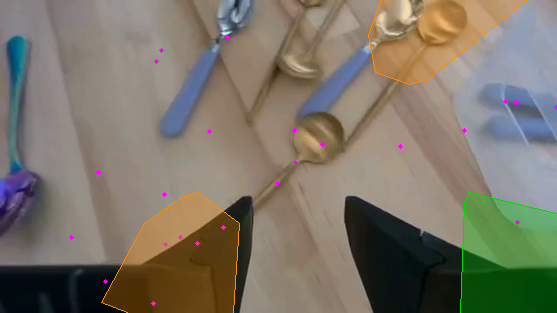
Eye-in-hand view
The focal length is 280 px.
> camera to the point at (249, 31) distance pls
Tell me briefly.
Estimated at 10.5in.
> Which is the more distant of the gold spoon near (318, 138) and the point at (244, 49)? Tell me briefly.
The point at (244, 49) sits farther back.
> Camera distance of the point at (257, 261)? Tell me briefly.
Depth: 7.7in.
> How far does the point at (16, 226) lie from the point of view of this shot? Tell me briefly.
The depth is 8.1in.
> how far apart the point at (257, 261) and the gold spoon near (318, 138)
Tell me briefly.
My estimate is 3.9in.
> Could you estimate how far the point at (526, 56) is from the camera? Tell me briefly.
The camera is 9.9in from the point at (526, 56).
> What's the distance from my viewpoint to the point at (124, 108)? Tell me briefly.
That's 9.4in.
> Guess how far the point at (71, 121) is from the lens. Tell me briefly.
It's roughly 9.3in from the lens.
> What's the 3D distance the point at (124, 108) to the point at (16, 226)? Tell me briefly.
That's roughly 4.6in.
